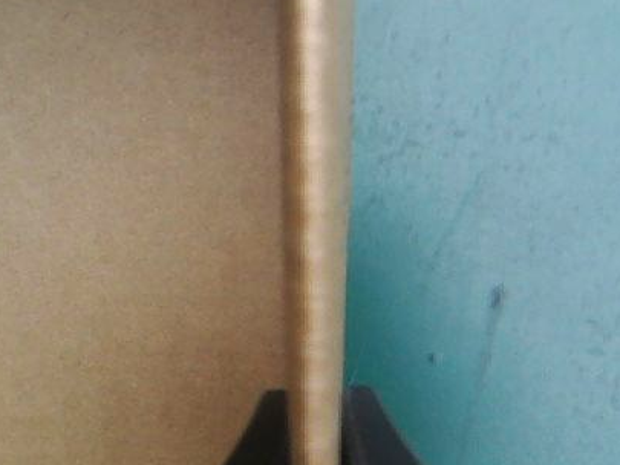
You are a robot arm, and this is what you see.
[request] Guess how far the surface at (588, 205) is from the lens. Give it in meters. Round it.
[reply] Approximately 0.33 meters.
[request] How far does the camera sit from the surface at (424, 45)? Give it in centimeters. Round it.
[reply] Its depth is about 35 centimeters.
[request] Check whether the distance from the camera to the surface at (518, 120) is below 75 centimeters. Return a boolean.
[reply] true
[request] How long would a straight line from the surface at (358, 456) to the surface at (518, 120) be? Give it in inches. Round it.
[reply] Straight line: 11 inches.
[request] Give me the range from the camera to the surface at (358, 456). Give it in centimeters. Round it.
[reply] 9 centimeters from the camera.
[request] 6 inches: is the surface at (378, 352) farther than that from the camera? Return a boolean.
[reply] true
